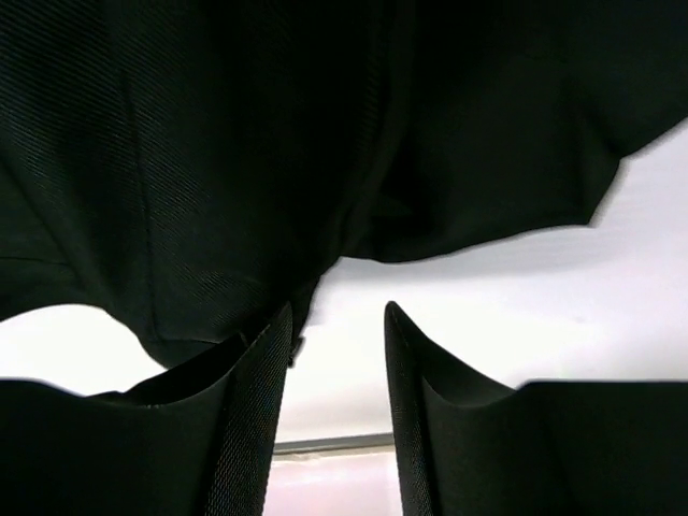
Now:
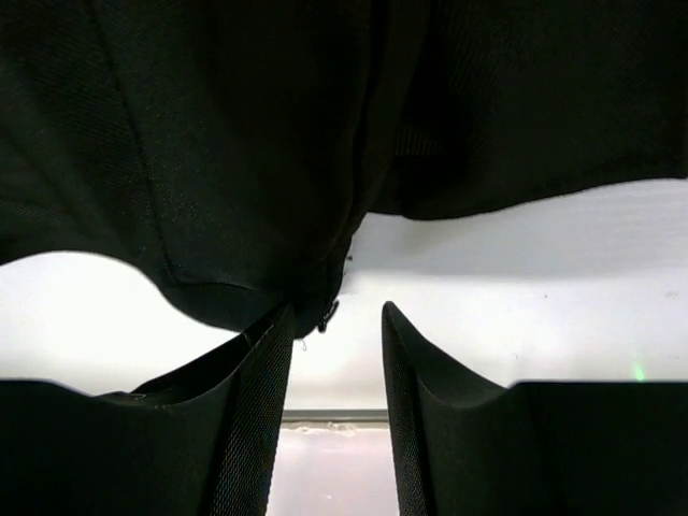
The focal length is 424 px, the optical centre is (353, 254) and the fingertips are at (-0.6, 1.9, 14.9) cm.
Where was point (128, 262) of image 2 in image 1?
[117, 319]
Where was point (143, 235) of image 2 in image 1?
[135, 294]
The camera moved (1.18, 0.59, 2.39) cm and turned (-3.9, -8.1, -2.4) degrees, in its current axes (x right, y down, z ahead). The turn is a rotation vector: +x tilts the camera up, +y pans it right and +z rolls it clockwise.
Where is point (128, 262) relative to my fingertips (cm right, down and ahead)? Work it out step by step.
In image 1: (117, 319)
Lens distortion: small
Without the rotation = (117, 319) rotated by (3.9, 8.1, 2.4) degrees = (190, 278)
Disparity in x = 190 - 128 = 62 px
Pixels from centre = 190 - 353 = -163 px
Depth = (focal length · move right - pixels from centre · move ahead) / disparity = (424 · 1.18 - (-163) · 2.39) / 62 = (500.32 - (-389.57)) / 62 = 889.89 / 62 = 14.4 cm
Right of the camera = (x - centre x) · depth / focal length = (128 - 353) · 14.4 / 424 = -7.6 cm
Down from the camera = (y - centre y) · depth / focal length = (262 - 254) · 14.4 / 424 = 0.3 cm
Offset = (right, down, depth) - fingertips = (-7.6, 0.3, 14.4) - (-0.6, 1.9, 14.9) = (-7.0, -1.6, -0.5) cm
Is that point where the fingertips would close? no
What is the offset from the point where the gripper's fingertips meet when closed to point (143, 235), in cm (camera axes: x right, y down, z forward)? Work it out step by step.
In image 1: (135, 294)
Lens distortion: small
Without the rotation = (135, 294) rotated by (3.9, 8.1, 2.4) degrees = (206, 256)
Disparity in x = 206 - 143 = 63 px
Pixels from centre = 206 - 353 = -147 px
Depth = (focal length · move right - pixels from centre · move ahead) / disparity = (424 · 1.18 - (-147) · 2.39) / 63 = (500.32 - (-351.33)) / 63 = 851.65 / 63 = 13.5 cm
Right of the camera = (x - centre x) · depth / focal length = (143 - 353) · 13.5 / 424 = -6.7 cm
Down from the camera = (y - centre y) · depth / focal length = (235 - 254) · 13.5 / 424 = -0.6 cm
Offset = (right, down, depth) - fingertips = (-6.7, -0.6, 13.5) - (-0.6, 1.9, 14.9) = (-6.1, -2.5, -1.4) cm
Is that point where the fingertips would close? no
